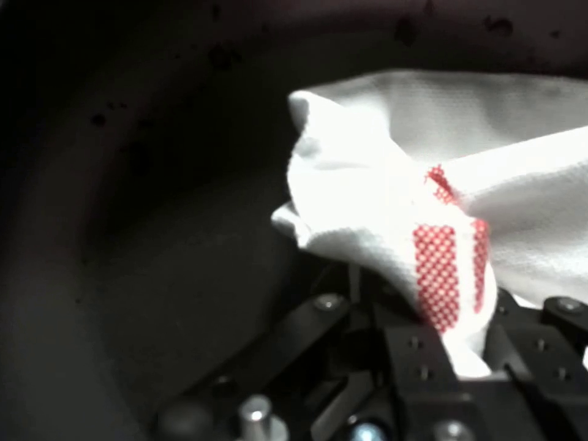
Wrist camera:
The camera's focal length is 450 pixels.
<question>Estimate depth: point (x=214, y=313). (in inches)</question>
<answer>about 8 inches</answer>
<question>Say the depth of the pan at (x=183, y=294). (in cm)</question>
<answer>about 19 centimetres</answer>
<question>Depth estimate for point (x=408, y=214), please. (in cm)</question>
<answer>about 12 centimetres</answer>
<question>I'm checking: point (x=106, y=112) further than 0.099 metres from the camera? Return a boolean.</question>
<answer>true</answer>
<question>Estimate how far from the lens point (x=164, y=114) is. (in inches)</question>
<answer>about 7 inches</answer>
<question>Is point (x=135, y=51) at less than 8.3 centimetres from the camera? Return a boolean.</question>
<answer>false</answer>
